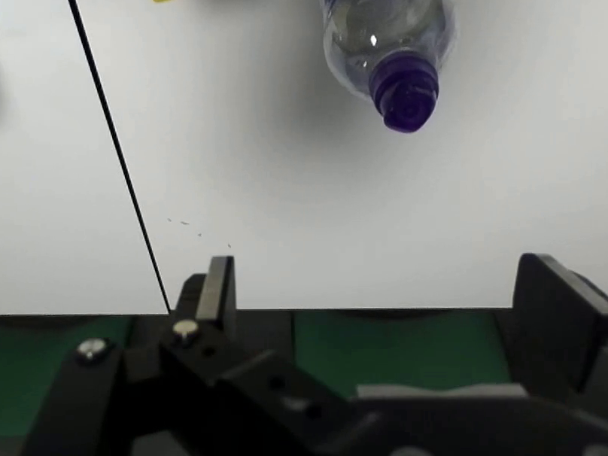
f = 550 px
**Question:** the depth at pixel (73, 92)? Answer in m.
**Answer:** ~0.531 m

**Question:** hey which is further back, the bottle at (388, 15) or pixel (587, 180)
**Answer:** Pixel (587, 180)

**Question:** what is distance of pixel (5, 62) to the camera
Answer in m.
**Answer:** ~0.503 m

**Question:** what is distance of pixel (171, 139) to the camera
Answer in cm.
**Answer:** ~58.2 cm

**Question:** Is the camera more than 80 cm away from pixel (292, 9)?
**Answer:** Nope

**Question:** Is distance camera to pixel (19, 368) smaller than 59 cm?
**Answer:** Nope

